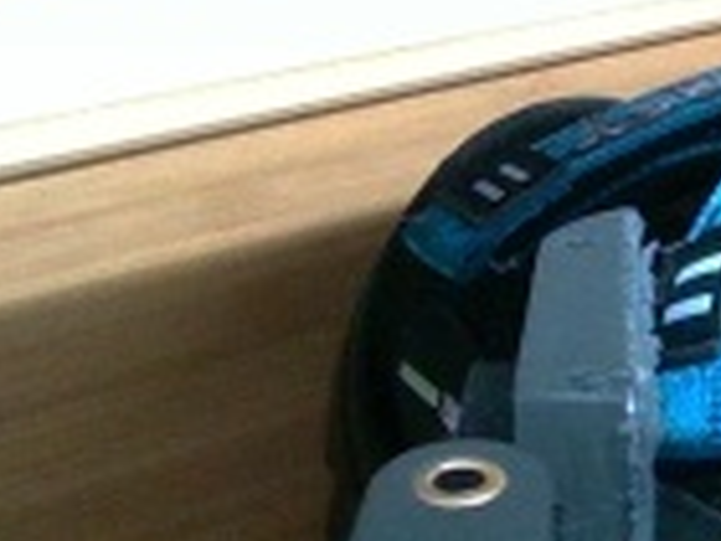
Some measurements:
Of the spot at column 702, row 151 and the spot at column 2, row 172, the one in front from the camera's view is the spot at column 702, row 151.
Of the spot at column 610, row 177 and the spot at column 208, row 182, the camera is farther from the spot at column 208, row 182.
Ranking the spot at column 569, row 373 and the spot at column 7, row 85 by depth, the farther comes out as the spot at column 7, row 85.
In this image, the depth of the spot at column 229, row 394 is roughly 210 millimeters.
Between the spot at column 702, row 151 and the spot at column 569, row 373, the distance is 63 millimeters.
